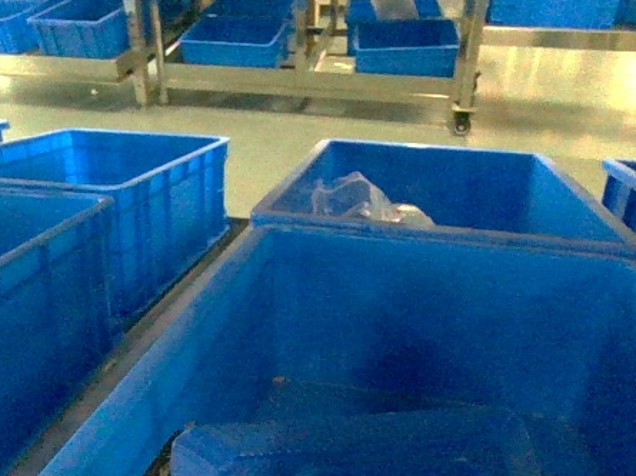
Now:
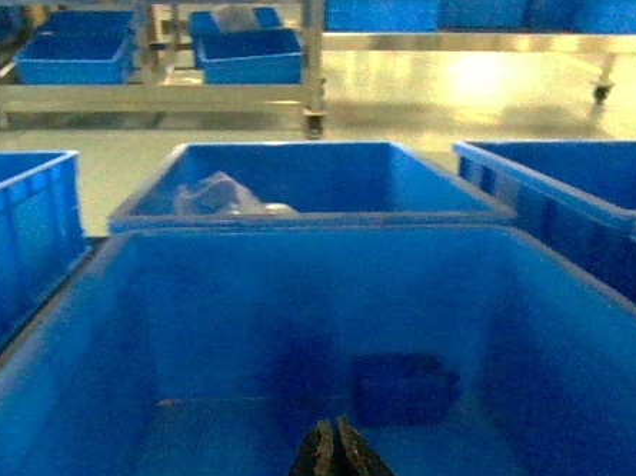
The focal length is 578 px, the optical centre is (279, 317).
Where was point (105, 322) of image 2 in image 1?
[240, 304]
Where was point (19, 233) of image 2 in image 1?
[172, 211]
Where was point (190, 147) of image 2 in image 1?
[332, 143]
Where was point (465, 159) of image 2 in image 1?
[613, 178]
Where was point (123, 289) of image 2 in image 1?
[258, 277]
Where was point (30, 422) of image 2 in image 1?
[177, 381]
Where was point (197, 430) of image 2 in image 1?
[305, 410]
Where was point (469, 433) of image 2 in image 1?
[563, 457]
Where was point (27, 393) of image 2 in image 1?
[178, 358]
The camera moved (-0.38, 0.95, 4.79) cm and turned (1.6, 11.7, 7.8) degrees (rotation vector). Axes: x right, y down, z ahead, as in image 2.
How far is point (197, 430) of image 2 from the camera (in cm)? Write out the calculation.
Same point in image 1: (305, 410)
Lens distortion: small
Without the rotation = (305, 410) rotated by (-1.6, -11.7, -7.8) degrees = (200, 431)
Disparity in x = 200 - 197 = 3 px, too small to triangulate
Depth by eye ≈ 48.5 cm
